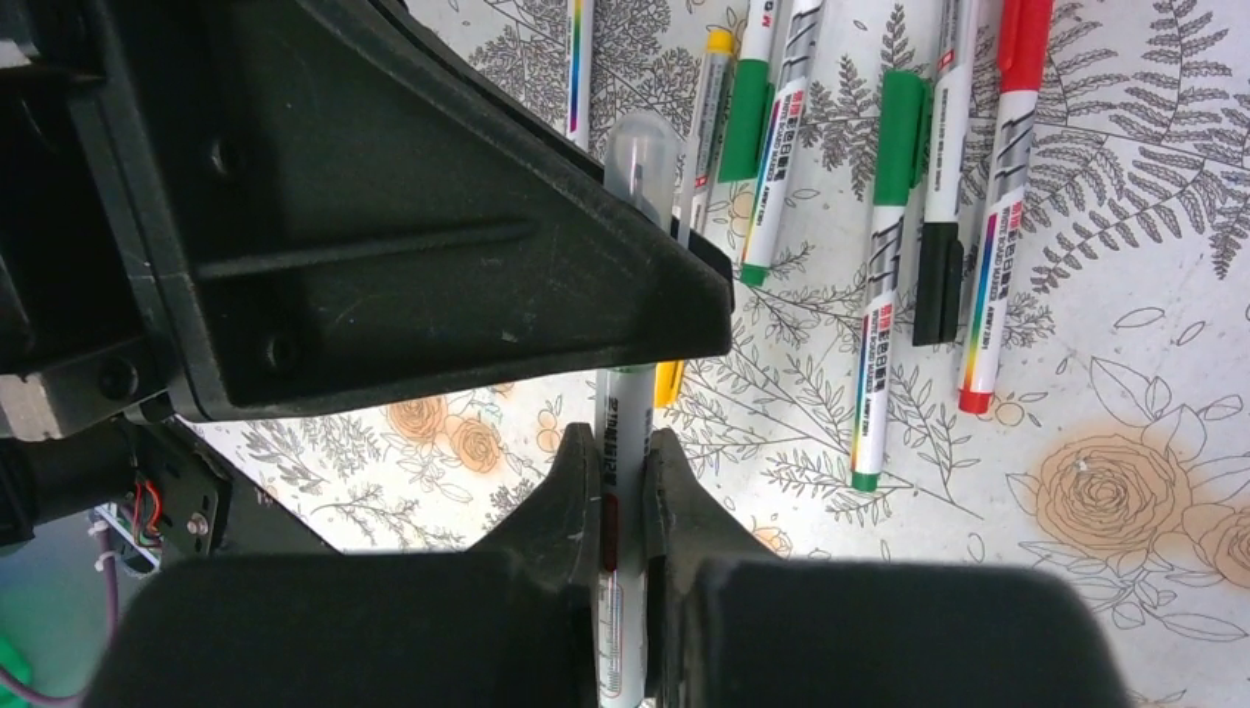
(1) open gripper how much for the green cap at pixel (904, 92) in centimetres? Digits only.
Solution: 1.6
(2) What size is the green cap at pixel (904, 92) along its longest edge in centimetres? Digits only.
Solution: 4.1
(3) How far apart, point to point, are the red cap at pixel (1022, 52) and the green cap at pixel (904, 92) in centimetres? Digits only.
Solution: 3.3
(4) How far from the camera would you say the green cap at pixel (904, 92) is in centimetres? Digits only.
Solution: 20.0
